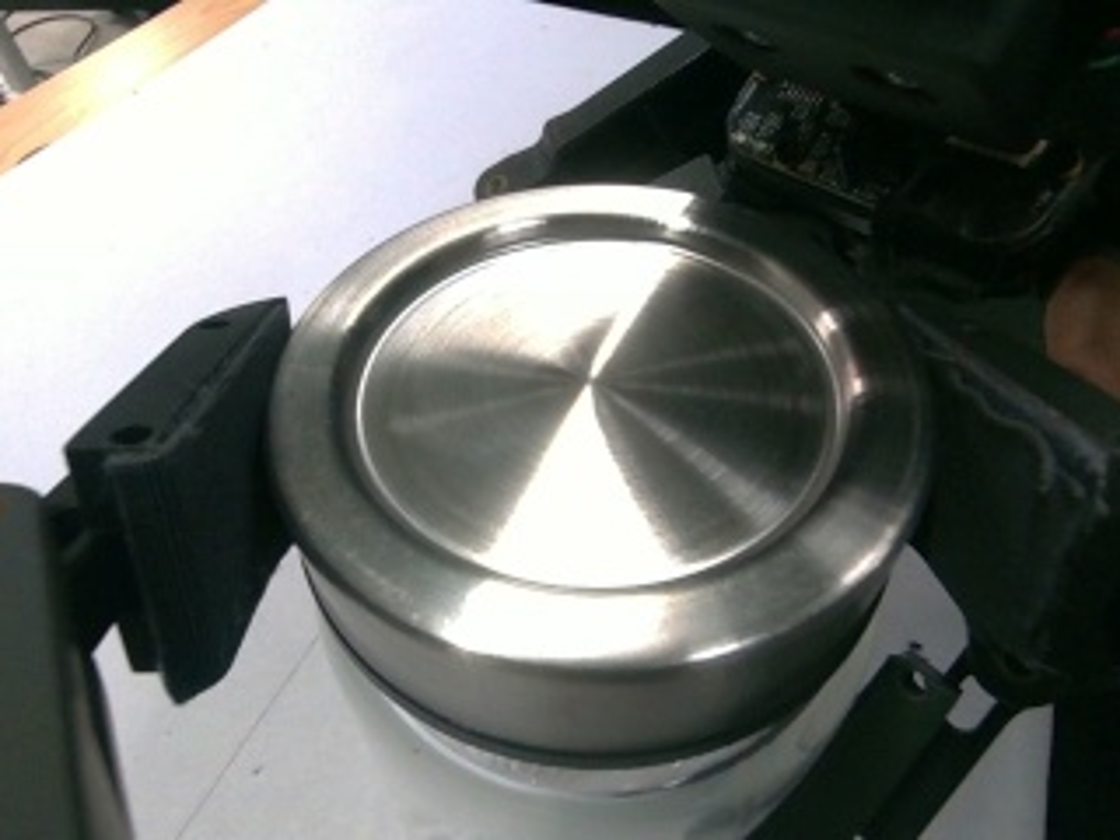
- How wide do my fingers need to spread to hold the round steel lid at (596, 425)?
- ~68 millimeters
